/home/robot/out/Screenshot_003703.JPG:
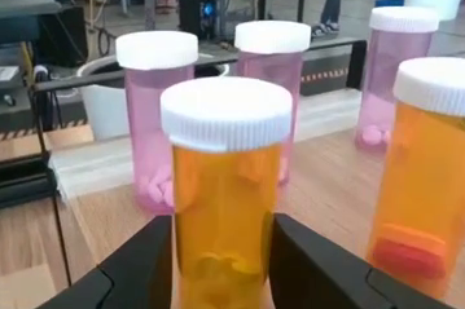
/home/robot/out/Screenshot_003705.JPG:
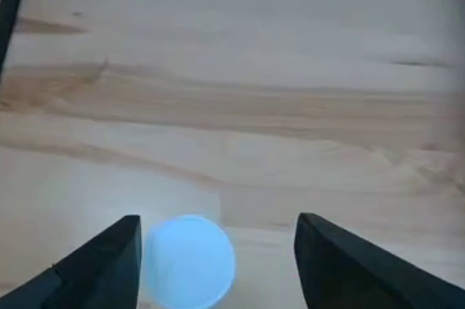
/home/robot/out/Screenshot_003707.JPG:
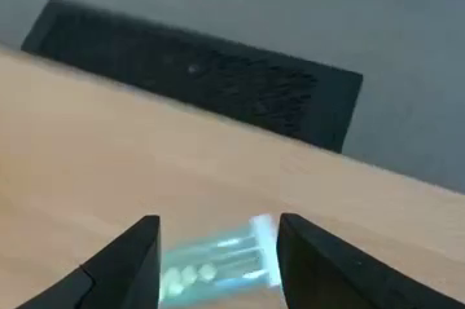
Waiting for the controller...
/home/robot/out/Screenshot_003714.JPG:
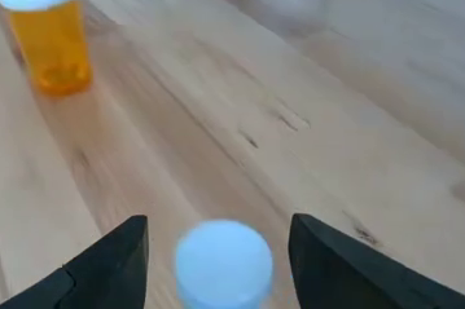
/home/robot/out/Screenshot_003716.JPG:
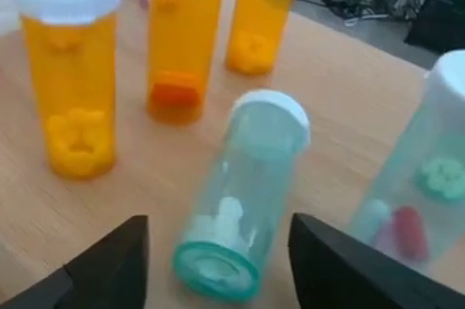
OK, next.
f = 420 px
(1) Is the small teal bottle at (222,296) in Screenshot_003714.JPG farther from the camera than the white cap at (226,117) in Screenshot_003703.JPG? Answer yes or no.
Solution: Yes
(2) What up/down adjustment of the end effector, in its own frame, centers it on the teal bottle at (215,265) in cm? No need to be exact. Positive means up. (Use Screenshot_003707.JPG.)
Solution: -5
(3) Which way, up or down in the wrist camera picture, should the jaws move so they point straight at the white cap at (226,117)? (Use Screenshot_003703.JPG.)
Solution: up
